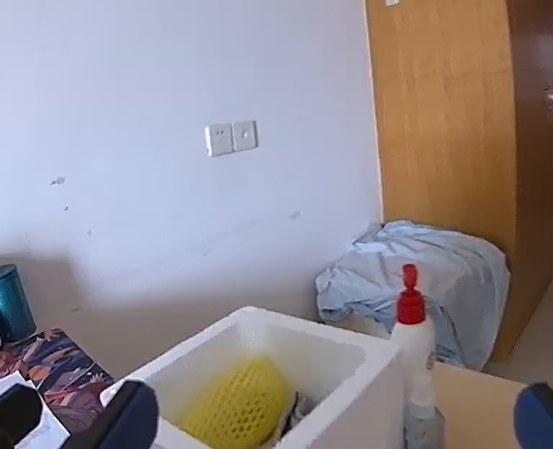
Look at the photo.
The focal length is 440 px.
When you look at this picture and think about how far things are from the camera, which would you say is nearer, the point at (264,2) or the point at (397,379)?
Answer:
The point at (397,379).
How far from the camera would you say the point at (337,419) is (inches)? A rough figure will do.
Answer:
Roughly 10 inches.
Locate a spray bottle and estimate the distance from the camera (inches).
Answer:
(417,389), 13 inches
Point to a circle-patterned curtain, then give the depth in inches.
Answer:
I can't spot any circle-patterned curtain.
